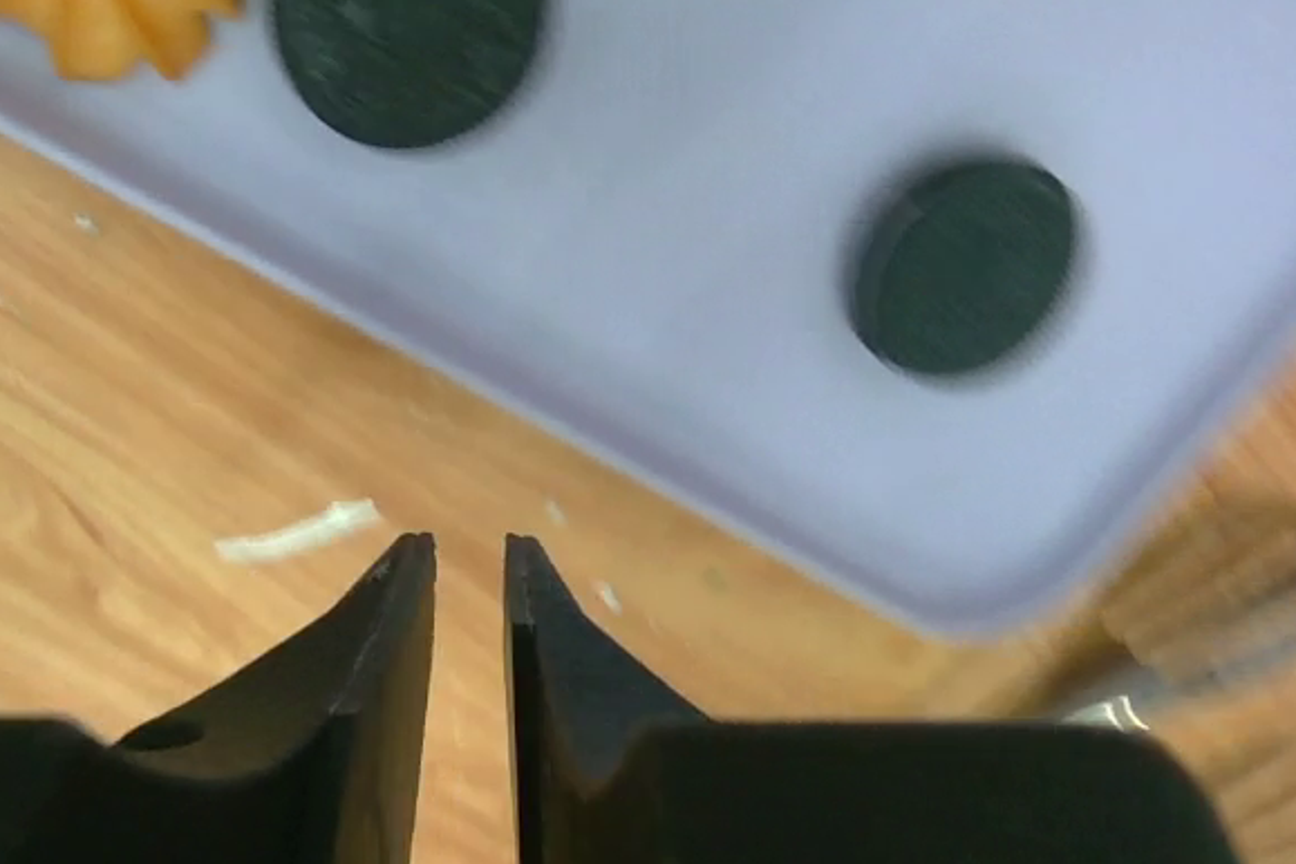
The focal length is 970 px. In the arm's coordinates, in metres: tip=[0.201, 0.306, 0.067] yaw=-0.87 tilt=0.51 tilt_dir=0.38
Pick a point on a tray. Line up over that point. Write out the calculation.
Tray: at (1203, 48)
Where the gripper would land: (433, 430)
Error right in the image: about 0.158 m
Error up in the image: about 0.074 m
Image right, in the arm's axes = (cos(yaw), sin(yaw)) = (cos(-0.87), sin(-0.87)) = (0.645, -0.764)
Image up, in the arm's axes = (-sin(yaw), cos(yaw)) = (0.764, 0.645)
Move = error right * image right + error up * image up = 0.158 * (0.645, -0.764) + 0.074 * (0.764, 0.645) = (0.158, -0.073) m
New position = tip + move = (0.201, 0.306) + (0.158, -0.073) = (0.359, 0.233) m
Length of the move = sqrt(0.158^2 + (-0.073)^2) = 0.174 m
Lined up before the move (within 0.02 m)? 0.174 >= 0.02, so no
